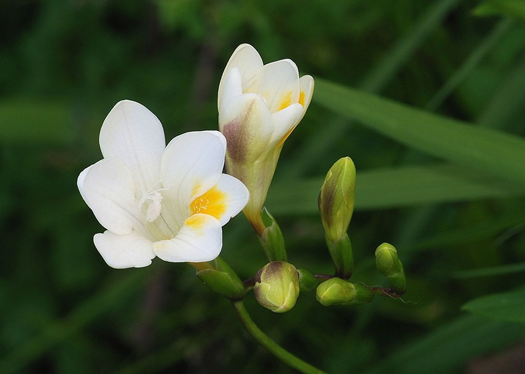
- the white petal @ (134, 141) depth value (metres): 0.227
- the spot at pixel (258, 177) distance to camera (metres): 0.235
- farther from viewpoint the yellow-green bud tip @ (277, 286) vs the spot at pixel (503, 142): spot at pixel (503, 142)
